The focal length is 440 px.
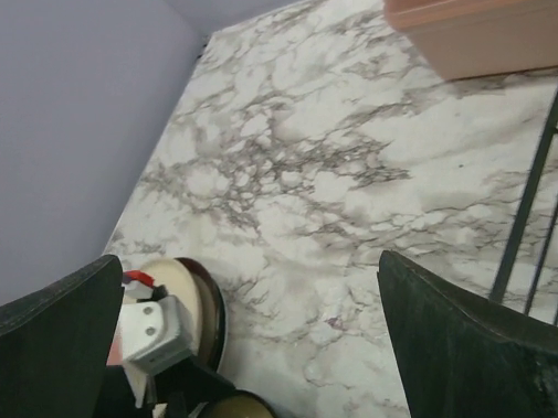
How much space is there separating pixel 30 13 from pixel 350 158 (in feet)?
2.038

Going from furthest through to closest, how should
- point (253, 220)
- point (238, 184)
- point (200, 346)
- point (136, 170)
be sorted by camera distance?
1. point (136, 170)
2. point (238, 184)
3. point (253, 220)
4. point (200, 346)

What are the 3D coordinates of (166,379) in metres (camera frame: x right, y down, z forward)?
(-0.088, 0.134, 0.336)

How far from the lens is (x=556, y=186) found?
0.365 m

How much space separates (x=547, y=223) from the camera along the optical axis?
0.358 m

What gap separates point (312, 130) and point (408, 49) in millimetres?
157

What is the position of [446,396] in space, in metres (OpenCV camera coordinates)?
(0.036, 0.040, 0.094)

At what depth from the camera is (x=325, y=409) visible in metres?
0.404

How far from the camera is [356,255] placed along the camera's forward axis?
0.457 m

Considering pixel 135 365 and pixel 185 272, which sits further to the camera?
pixel 185 272

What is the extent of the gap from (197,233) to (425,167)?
34.3 centimetres

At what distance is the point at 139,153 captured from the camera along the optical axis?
894 mm

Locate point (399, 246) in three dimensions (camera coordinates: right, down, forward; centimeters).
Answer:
(11.9, 3.7, 43.1)

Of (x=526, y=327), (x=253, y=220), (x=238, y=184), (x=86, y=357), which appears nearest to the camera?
(x=526, y=327)

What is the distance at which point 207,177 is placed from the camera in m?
0.692

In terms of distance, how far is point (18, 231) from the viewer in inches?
29.28

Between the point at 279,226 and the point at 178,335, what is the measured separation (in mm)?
275

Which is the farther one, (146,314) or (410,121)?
(410,121)

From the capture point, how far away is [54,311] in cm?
9.8

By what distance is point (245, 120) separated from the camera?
69.3 centimetres

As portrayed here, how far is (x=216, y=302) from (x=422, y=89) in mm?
340

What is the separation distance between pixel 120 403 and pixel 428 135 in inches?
15.13

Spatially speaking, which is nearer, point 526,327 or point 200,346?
point 526,327
